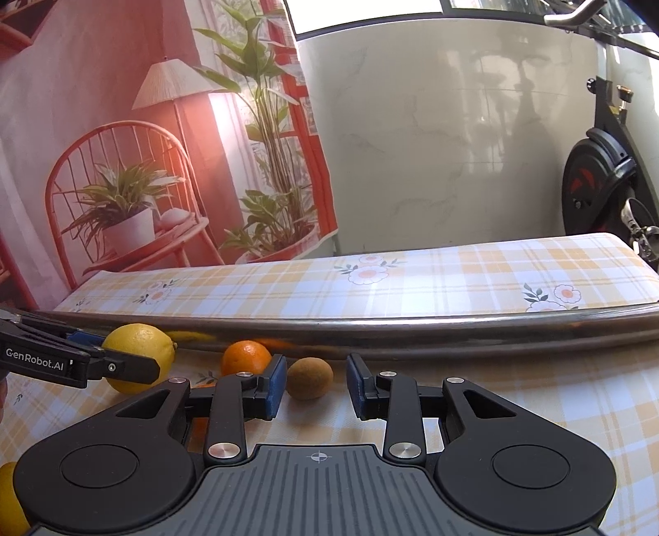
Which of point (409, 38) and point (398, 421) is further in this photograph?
point (409, 38)

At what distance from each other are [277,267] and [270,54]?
2.796 feet

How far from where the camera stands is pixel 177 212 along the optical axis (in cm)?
74.4

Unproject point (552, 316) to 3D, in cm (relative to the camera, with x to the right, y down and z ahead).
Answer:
(14.4, 1.6, 14.6)

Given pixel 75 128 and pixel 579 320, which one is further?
pixel 75 128

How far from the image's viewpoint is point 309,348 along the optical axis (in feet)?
0.648

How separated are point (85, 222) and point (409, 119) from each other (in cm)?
112.1

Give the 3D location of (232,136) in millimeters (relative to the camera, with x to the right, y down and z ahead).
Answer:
(-241, -443, 792)

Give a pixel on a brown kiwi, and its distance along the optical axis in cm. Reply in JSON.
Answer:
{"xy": [310, 377], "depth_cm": 17.5}

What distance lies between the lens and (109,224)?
62.3 centimetres

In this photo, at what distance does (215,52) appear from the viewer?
0.658m

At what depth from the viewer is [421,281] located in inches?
10.47

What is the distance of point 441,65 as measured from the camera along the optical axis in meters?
0.857

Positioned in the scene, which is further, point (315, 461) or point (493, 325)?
point (493, 325)

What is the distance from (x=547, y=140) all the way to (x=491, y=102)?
0.916 ft

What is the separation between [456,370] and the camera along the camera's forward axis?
0.170 meters

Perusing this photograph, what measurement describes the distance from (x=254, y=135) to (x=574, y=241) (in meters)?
0.861

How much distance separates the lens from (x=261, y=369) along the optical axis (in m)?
0.181
